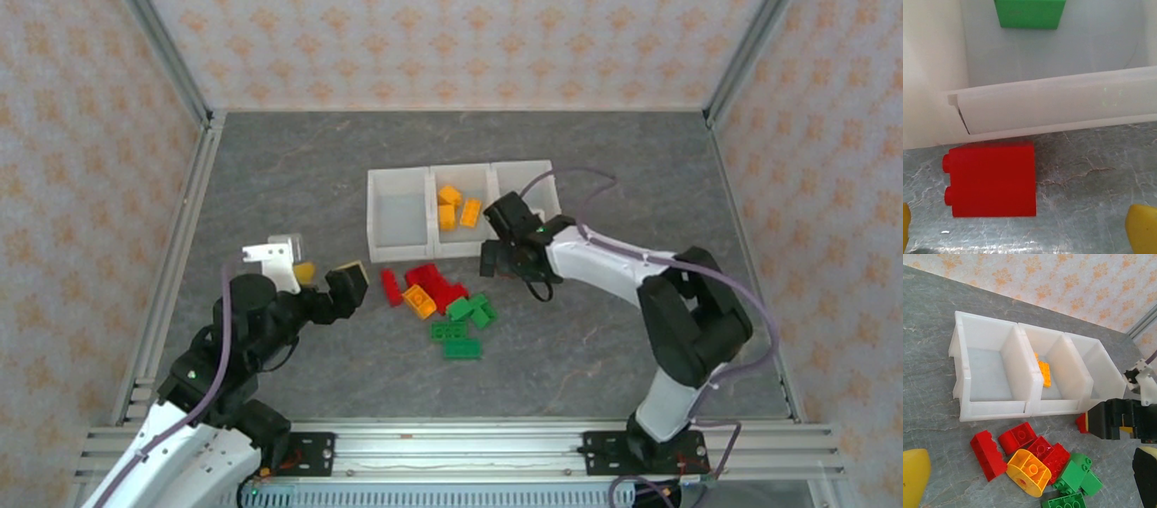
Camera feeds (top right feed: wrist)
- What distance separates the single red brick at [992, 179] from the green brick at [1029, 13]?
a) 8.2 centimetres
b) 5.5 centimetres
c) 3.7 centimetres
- a
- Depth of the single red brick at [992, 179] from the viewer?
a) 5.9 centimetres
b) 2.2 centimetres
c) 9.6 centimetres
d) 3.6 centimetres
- c
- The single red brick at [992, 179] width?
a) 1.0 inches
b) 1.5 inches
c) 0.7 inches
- b
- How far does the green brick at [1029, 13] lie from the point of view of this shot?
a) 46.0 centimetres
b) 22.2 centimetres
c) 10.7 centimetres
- c
